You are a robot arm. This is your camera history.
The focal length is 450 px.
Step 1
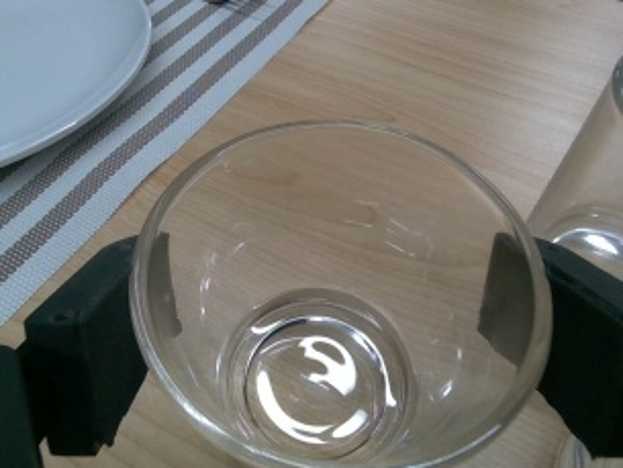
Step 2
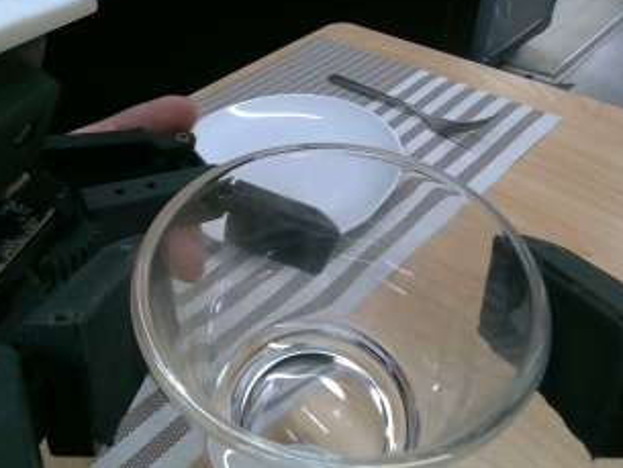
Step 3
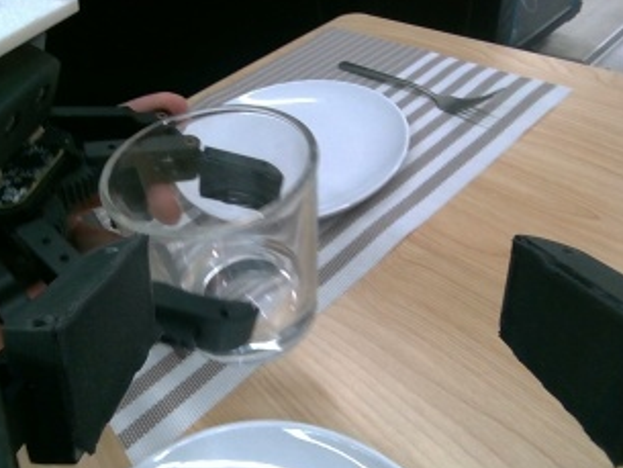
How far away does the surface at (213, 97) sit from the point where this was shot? around 487 mm
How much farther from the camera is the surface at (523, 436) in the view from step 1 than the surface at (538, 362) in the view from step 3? 60 mm
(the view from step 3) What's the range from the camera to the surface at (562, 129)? around 366 mm
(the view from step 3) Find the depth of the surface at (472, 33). around 1398 mm
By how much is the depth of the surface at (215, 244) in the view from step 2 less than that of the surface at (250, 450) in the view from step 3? 91 mm
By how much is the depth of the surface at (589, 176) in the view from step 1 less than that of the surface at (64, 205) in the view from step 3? 62 mm
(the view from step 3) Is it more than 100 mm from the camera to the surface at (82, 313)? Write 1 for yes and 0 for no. 0
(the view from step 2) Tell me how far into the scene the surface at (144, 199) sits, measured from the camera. around 135 mm
